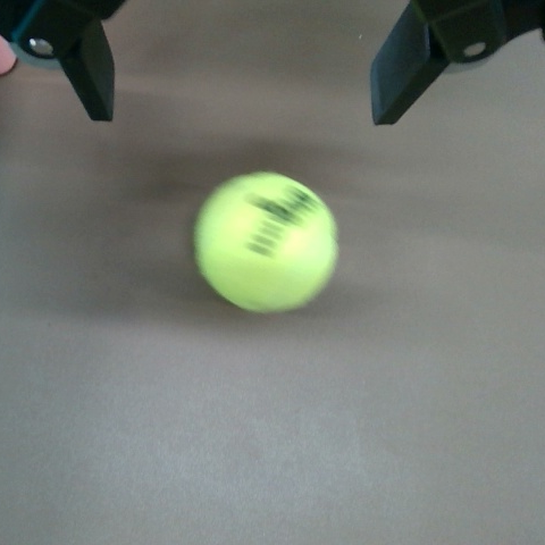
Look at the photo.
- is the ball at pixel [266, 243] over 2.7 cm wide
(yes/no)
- Yes
